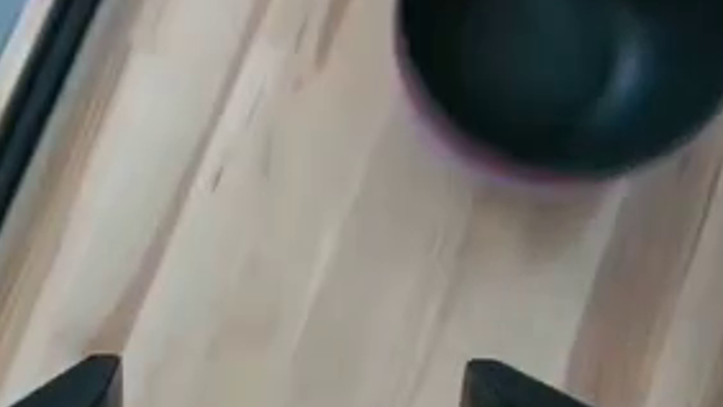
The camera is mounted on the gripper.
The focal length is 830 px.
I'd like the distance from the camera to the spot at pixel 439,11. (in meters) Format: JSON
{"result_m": 0.435}
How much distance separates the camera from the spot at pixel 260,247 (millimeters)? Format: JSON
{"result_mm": 465}
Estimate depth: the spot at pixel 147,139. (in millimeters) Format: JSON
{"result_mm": 476}
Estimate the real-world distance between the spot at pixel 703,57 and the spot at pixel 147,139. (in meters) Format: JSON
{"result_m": 0.287}
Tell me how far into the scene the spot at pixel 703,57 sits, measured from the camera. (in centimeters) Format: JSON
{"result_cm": 40.5}
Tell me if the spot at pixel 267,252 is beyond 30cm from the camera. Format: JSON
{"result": true}
